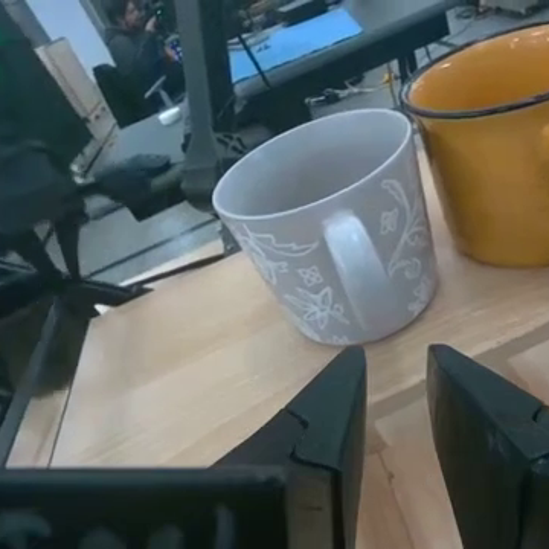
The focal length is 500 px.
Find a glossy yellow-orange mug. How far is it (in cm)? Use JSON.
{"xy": [517, 104], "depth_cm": 20.0}
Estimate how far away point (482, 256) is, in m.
0.271
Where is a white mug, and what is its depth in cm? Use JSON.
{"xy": [321, 208], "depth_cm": 19.7}
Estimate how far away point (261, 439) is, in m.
0.065
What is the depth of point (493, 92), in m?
0.284
